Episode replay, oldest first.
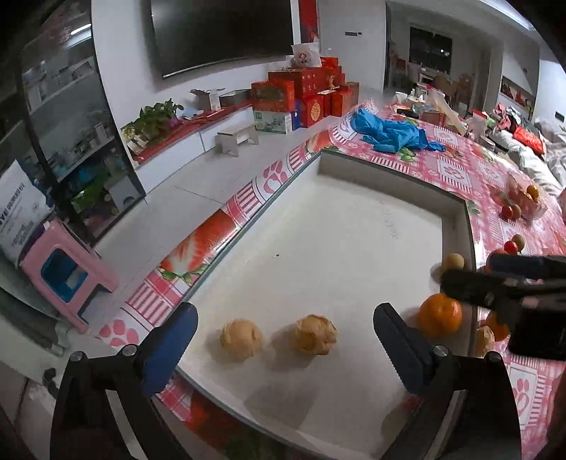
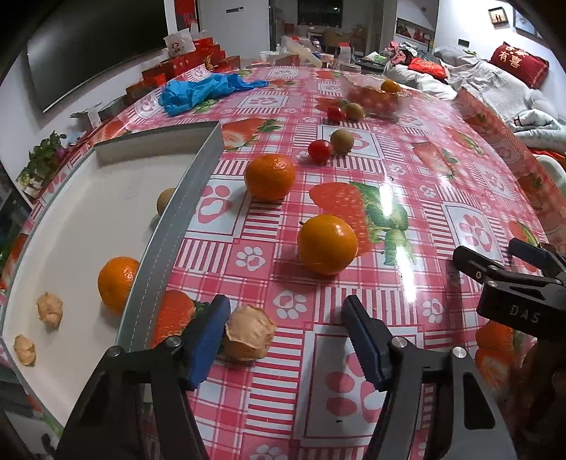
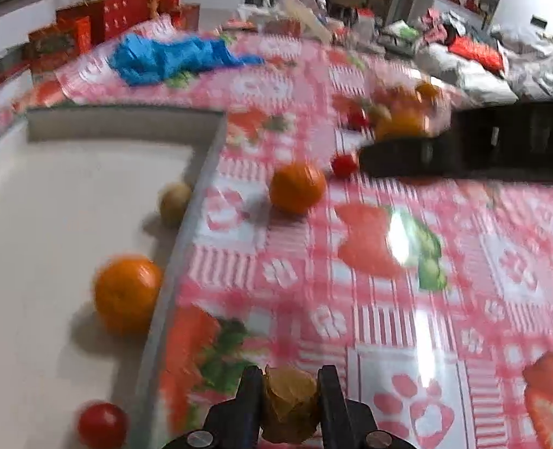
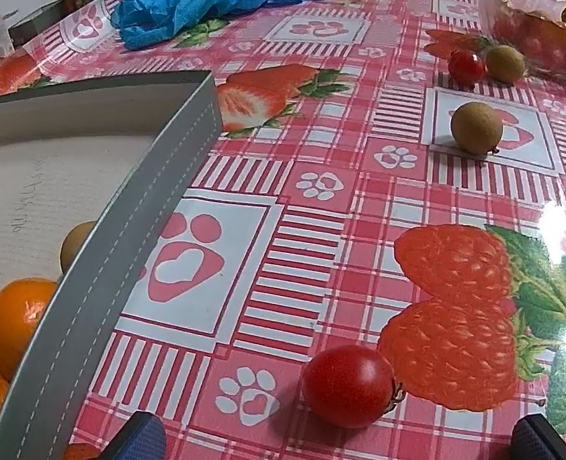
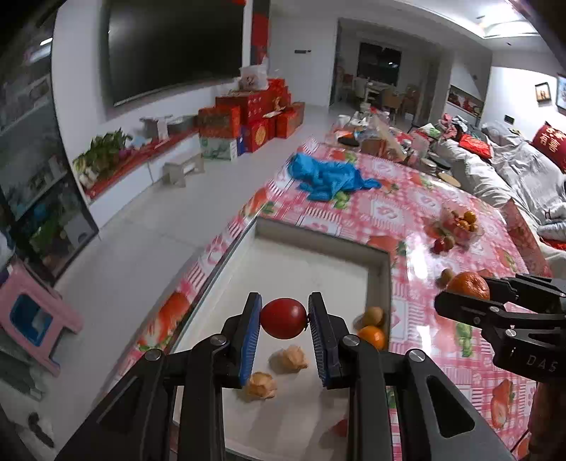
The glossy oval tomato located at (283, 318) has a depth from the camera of 4.2 inches.
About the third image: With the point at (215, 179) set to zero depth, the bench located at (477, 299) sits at -1.8 inches.
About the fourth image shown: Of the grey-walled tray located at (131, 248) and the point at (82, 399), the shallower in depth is the point at (82, 399).
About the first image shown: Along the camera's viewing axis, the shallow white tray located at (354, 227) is 8.8 inches out.
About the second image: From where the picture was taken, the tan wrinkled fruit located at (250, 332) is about 3.8 inches away.
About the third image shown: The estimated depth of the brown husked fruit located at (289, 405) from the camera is 3.6 inches.
